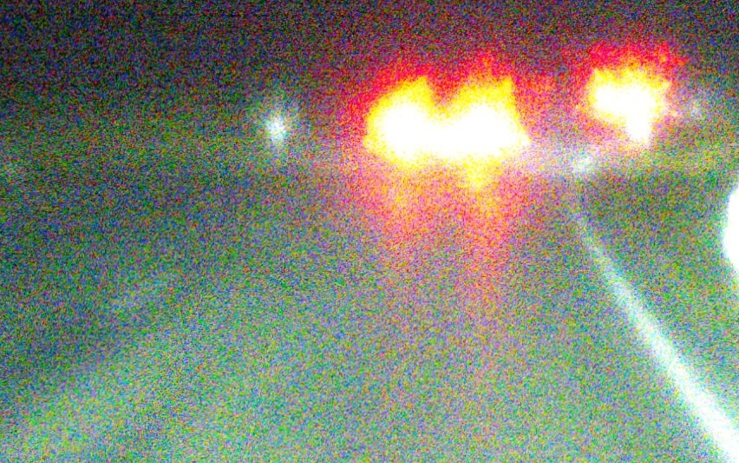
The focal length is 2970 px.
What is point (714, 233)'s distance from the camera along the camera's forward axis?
2179 cm

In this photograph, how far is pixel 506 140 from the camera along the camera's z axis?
4685cm

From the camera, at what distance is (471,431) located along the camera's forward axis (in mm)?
13751

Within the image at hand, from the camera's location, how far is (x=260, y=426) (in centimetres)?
1341

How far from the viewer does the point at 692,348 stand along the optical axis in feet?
58.9

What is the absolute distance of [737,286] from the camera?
2215 centimetres

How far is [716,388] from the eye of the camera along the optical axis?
51.1 feet

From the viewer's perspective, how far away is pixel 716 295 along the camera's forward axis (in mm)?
22112

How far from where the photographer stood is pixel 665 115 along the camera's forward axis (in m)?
76.1
